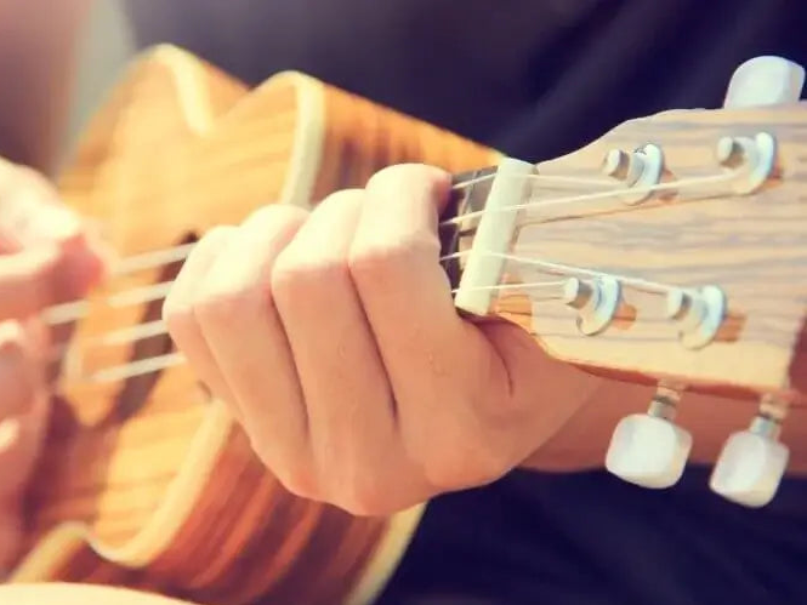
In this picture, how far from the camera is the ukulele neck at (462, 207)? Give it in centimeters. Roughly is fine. The depth is 55cm.
